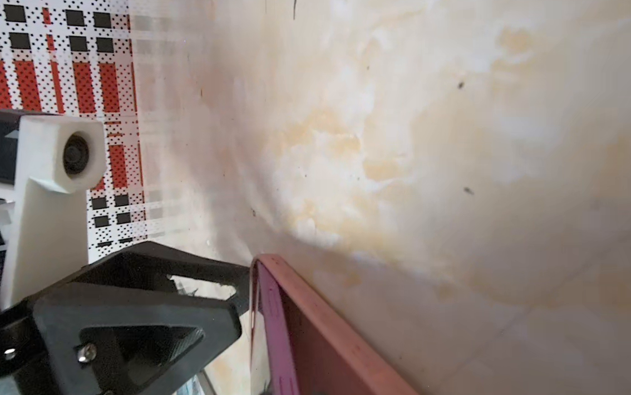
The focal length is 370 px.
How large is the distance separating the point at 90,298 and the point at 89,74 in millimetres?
488

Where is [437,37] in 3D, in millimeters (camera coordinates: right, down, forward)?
(28, -35, 89)

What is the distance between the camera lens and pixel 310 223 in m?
0.147

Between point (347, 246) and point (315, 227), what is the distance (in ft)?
0.065

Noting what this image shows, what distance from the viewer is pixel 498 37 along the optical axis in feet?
0.256

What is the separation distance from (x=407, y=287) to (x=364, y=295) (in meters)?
0.020

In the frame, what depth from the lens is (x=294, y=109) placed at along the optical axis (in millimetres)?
147

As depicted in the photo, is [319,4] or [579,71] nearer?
[579,71]

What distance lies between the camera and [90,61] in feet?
1.688

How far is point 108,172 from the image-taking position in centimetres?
57.8

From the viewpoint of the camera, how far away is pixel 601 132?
66mm

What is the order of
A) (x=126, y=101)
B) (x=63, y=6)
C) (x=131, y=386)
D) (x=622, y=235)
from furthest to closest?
(x=126, y=101)
(x=63, y=6)
(x=131, y=386)
(x=622, y=235)

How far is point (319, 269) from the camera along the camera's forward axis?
0.476 feet

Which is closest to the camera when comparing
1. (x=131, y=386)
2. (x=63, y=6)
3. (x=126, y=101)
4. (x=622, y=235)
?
(x=622, y=235)

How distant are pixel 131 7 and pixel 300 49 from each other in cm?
41.5

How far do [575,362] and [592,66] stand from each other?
5.0 centimetres

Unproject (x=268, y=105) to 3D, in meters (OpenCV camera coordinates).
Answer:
(-0.021, -0.038, 0.165)

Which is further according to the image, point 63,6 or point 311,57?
point 63,6

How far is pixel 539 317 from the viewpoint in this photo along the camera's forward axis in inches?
3.05

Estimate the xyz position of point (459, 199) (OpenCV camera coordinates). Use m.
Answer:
(0.033, 0.001, 0.090)

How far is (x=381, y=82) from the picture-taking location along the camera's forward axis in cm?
10.6

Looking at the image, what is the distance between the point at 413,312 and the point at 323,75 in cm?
7.6

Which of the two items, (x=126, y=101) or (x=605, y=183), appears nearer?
(x=605, y=183)
